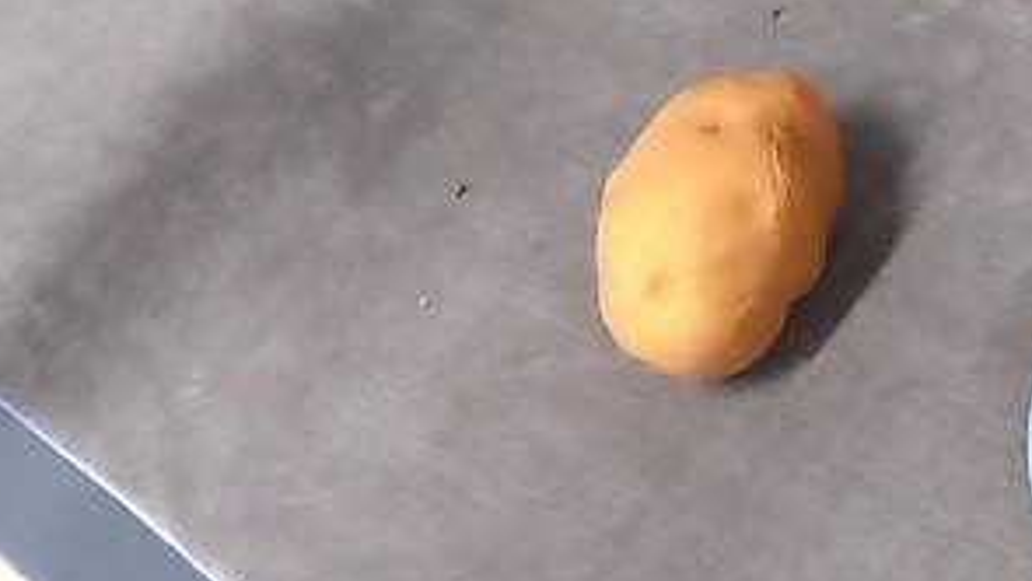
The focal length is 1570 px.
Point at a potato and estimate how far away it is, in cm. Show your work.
Pixel: (718, 225)
Opposite edges: (627, 356), (810, 82)
Size in pixels = sqrt((810 - 627)^2 + (356 - 82)^2) = 329 px
True size ≈ 9.4 cm
Depth = focal length * true size / size in pixels = 1570 * 9.4 / 329 = 44.9 cm
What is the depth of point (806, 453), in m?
0.449
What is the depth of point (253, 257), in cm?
57.2
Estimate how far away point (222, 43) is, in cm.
63.2
